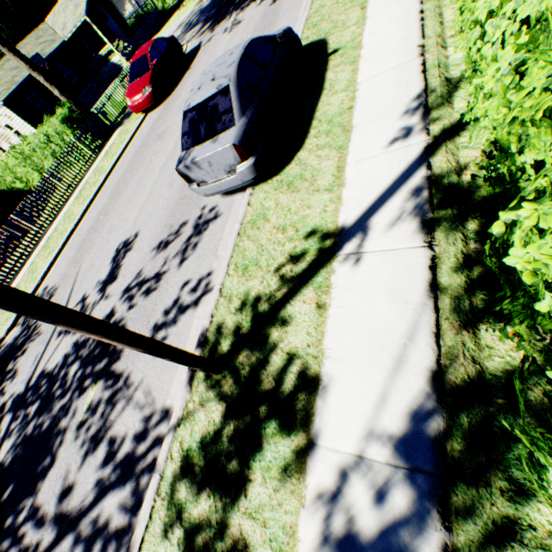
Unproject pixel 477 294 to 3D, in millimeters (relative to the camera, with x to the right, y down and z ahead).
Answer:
(2019, 186, 2768)

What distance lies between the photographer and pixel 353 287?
3393 millimetres

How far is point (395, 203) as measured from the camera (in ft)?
12.0

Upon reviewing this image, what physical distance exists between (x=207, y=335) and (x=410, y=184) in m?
3.61

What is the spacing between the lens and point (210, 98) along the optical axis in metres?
5.06

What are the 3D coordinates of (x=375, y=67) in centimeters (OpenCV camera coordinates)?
(195, -407, 540)

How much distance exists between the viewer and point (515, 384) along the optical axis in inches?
80.4

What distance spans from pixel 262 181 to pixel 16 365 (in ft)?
27.1

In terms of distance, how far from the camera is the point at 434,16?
5215mm

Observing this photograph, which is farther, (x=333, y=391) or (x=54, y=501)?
(x=54, y=501)

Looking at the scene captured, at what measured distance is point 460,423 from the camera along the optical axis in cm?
229

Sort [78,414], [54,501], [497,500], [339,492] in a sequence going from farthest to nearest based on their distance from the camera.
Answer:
[78,414] → [54,501] → [339,492] → [497,500]

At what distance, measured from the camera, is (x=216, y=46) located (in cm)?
1327

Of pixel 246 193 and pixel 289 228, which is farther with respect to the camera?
pixel 246 193

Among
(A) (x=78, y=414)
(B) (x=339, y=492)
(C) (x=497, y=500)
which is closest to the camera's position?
(C) (x=497, y=500)

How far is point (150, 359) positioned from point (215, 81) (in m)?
5.19

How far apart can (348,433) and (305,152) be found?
4.64 metres

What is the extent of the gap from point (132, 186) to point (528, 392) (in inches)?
436

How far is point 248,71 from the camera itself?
204 inches

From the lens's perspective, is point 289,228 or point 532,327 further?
point 289,228

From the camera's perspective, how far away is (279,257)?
426 centimetres

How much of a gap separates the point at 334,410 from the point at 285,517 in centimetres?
105

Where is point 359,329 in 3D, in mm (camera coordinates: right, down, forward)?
(936, 607, 3105)
